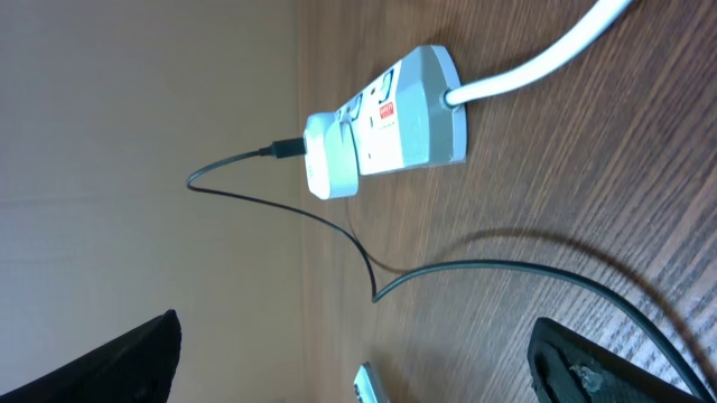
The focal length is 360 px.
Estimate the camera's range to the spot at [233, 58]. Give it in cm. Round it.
50 centimeters
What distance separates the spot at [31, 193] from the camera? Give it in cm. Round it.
49 centimeters
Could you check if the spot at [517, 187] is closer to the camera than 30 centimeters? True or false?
True
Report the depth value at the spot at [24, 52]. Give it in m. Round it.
0.42 meters
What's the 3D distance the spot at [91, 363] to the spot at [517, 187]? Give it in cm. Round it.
16 centimeters
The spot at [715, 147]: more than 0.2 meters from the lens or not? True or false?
False
